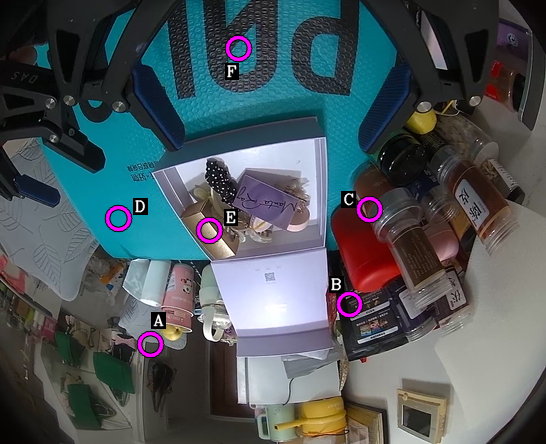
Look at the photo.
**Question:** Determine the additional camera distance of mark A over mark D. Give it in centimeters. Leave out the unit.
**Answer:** 117.5

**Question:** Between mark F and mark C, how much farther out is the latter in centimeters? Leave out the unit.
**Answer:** 10.2

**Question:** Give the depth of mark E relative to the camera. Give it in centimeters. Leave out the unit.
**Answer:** 31.2

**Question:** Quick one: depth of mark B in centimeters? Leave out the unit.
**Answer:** 38.2

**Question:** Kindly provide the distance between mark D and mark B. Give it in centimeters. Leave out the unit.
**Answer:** 52.7

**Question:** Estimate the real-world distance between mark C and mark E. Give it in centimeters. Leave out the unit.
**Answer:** 24.4

